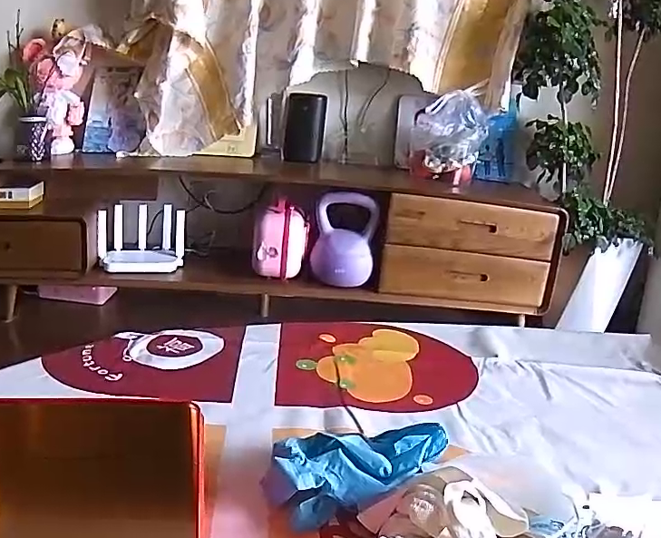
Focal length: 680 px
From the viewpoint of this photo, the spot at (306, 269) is seven feet away.
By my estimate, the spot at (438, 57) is seven feet from the camera.
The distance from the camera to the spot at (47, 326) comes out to six feet.
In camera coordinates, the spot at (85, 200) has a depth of six feet.
